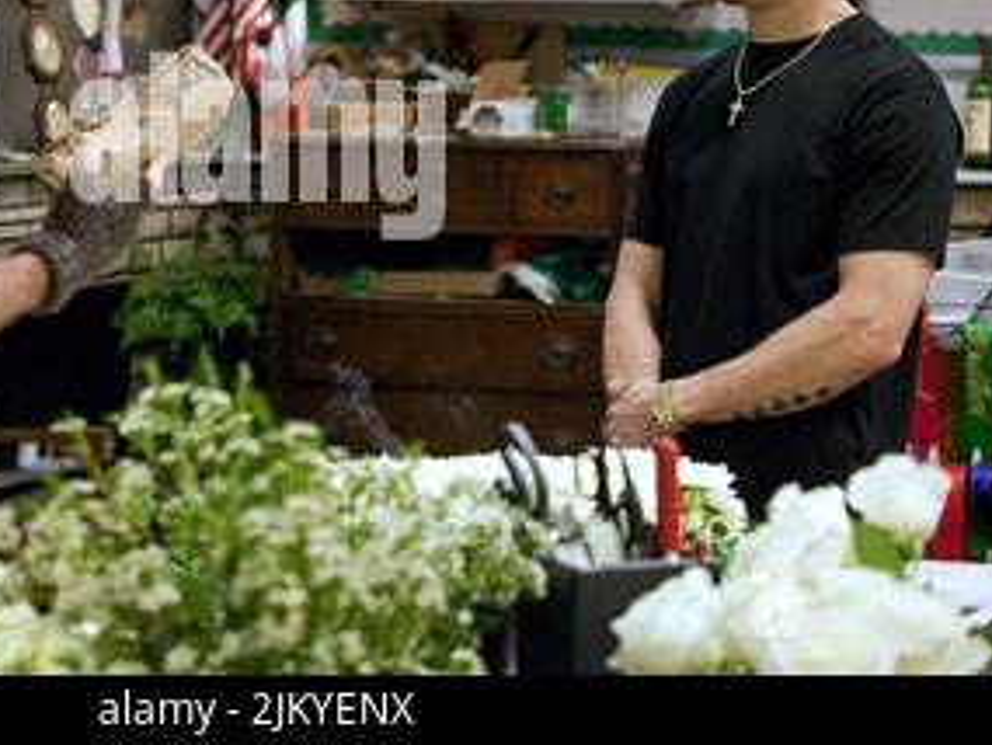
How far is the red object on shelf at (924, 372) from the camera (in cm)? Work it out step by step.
Edge pixels: (927, 305), (921, 458)
Actual span ≈ 25.2 cm
Span in the image = sqrt((927 - 921)^2 + (458 - 305)^2) = 153 px
Focal length ≈ 2870 px
Distance = focal length * actual span / span in the image = 2870 * 25.2 / 153 = 472.7 cm
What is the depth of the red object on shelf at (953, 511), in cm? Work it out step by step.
Edge pixels: (950, 465), (947, 560)
Actual span ≈ 12.7 cm
Span in the image = sqrt((950 - 947)^2 + (560 - 465)^2) = 95 px
Distance = focal length * actual span / span in the image = 2870 * 12.7 / 95 = 383.7 cm
